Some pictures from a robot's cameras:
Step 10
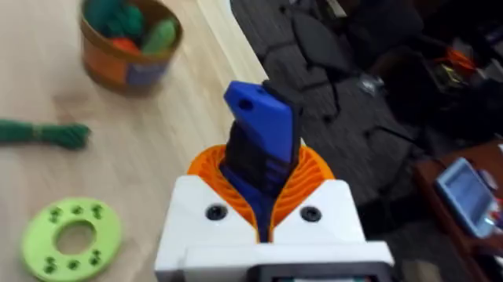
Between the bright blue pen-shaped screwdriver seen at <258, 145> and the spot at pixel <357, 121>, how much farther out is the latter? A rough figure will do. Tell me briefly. Looks like 2.55 m.
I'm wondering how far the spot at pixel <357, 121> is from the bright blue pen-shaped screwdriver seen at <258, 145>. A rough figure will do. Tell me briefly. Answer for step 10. Roughly 2.73 m.
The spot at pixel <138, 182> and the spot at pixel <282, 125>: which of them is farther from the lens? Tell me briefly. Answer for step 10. the spot at pixel <138, 182>
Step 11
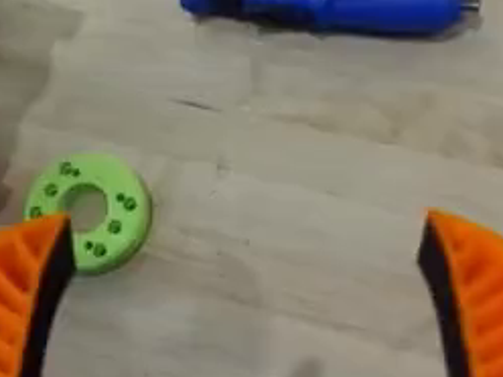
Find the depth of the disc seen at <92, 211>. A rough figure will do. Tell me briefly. Estimated at 0.54 m.
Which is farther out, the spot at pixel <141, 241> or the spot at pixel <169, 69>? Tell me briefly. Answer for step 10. The spot at pixel <169, 69>.
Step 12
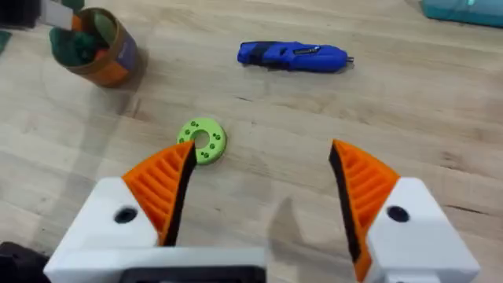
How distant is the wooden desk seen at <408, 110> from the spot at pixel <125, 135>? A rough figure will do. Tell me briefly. Somewhere around 0.54 m.
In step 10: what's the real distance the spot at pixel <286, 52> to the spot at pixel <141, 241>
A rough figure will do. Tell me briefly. Somewhere around 2.50 m.
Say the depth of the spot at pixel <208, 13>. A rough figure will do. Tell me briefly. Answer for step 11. It's 0.58 m away.
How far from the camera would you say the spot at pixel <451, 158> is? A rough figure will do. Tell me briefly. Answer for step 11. That's 0.53 m.
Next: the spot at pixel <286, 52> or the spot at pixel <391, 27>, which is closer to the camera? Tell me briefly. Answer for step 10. I'd say the spot at pixel <391, 27>.
